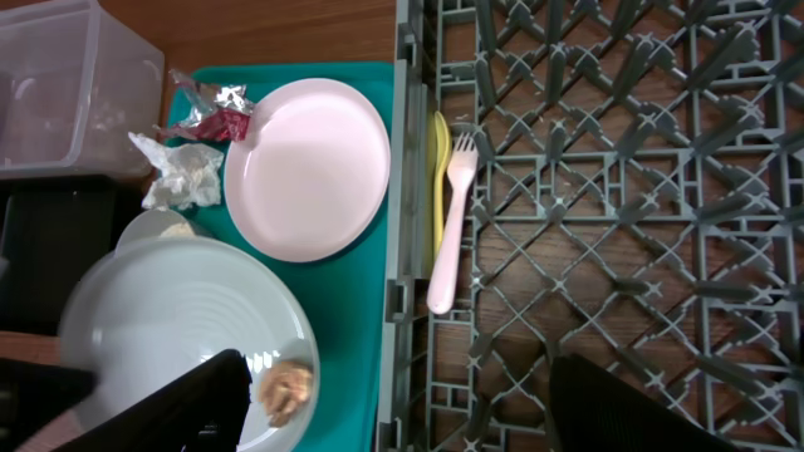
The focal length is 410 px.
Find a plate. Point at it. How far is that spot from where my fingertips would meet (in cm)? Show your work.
Where the fingertips would meet: at (397, 373), depth ≈ 9.5 cm
Plate: at (308, 165), depth ≈ 42.2 cm
Forward = object depth - fingertip depth = 42.2 - 9.5 = 32.7 cm
Right of the fingertips ≈ -9.3 cm
Down from the fingertips ≈ -9.6 cm
Distance = √(forward² + right² + down²) = √(32.7² + (-9.3)² + (-9.6)²) = 35.3 cm
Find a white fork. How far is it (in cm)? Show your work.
Pixel: (461, 168)
Edges: (437, 313), (468, 134)
Size in pixels = √((468 - 437)² + (313 - 134)²) = 182 px
Actual size ≈ 15.6 cm
Depth = focal length · actual size / size in pixels = 410 · 15.6 / 182 = 35.1 cm
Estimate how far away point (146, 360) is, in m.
0.307
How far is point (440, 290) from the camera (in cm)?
32.0
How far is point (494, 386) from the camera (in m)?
0.337
